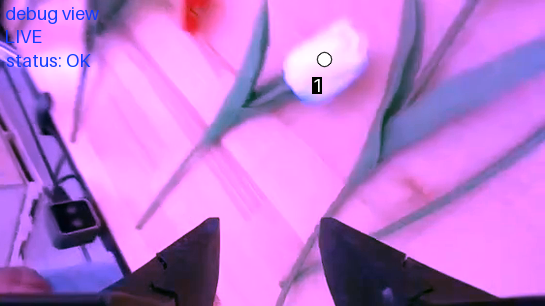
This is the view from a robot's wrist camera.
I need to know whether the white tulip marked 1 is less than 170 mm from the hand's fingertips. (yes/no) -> yes
